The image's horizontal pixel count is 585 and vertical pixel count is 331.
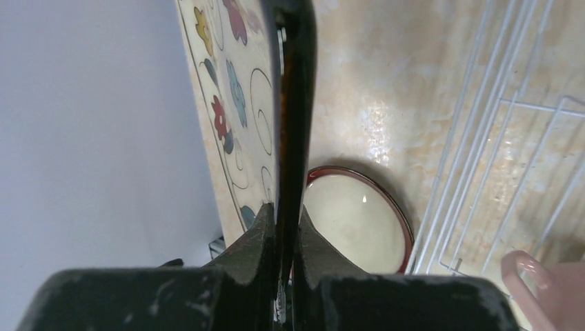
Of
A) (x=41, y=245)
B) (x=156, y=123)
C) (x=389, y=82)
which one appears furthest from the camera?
(x=156, y=123)

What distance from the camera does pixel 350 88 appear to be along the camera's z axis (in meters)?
0.370

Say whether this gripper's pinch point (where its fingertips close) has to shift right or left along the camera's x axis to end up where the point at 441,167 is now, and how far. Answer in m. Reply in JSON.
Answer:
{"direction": "right", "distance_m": 0.167}

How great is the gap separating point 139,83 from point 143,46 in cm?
7.0

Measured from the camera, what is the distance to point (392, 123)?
349 millimetres

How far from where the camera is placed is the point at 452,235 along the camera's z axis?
344mm

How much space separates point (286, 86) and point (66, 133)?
565mm

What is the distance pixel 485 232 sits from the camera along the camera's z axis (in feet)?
1.049

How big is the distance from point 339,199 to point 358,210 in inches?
1.21

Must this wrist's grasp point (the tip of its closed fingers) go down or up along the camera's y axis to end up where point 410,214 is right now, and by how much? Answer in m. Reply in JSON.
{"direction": "down", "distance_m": 0.038}

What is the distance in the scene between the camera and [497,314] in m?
0.031

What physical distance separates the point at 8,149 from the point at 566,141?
682mm

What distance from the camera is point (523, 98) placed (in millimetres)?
265

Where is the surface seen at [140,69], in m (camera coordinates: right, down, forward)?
(-0.290, -0.186, 0.563)

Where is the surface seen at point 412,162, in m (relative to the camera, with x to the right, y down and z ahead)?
(0.141, -0.006, 0.348)

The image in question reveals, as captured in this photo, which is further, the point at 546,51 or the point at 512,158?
the point at 512,158

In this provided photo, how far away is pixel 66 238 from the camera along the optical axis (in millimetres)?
505

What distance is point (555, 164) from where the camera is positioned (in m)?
0.264

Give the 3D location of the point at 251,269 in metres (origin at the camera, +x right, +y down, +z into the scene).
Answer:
(-0.010, 0.024, 0.071)

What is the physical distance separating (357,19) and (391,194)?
213 millimetres

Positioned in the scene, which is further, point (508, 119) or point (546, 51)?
point (508, 119)

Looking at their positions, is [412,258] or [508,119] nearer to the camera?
[508,119]

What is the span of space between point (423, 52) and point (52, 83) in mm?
540

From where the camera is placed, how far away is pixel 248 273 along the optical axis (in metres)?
0.068

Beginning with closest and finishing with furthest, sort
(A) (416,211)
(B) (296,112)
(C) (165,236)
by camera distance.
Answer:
(B) (296,112) < (A) (416,211) < (C) (165,236)

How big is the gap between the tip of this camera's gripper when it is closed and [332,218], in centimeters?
30.5

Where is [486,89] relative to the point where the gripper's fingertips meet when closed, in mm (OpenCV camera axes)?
(188, -94, 132)
